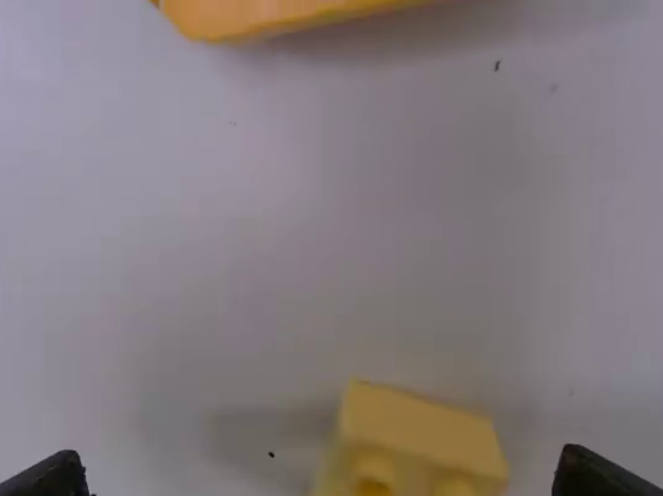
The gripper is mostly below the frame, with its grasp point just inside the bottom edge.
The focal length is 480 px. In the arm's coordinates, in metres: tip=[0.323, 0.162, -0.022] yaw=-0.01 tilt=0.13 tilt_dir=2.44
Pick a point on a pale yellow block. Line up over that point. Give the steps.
Pale yellow block: at (405, 489)
Spot straight below the gripper: (321, 475)
Gap right in the image ≈ 0.016 m
Gap up in the image ≈ 0.001 m
Image right, in the arm's axes = (cos(yaw), sin(yaw)) = (cos(-0.01), sin(-0.01)) = (1.000, -0.010)
Image up, in the arm's axes = (-sin(yaw), cos(yaw)) = (0.010, 1.000)
Move = gap right × image right + gap up × image up = 0.016 × (1.000, -0.010) + 0.001 × (0.010, 1.000) = (0.016, 0.001) m
Target = tip + move = (0.323, 0.162) + (0.016, 0.001) = (0.339, 0.163) m
Length of the move = √(0.016² + 0.001²) = 0.016 m
Lined up before moving (within 0.02 m)? 0.016 < 0.02, so yes
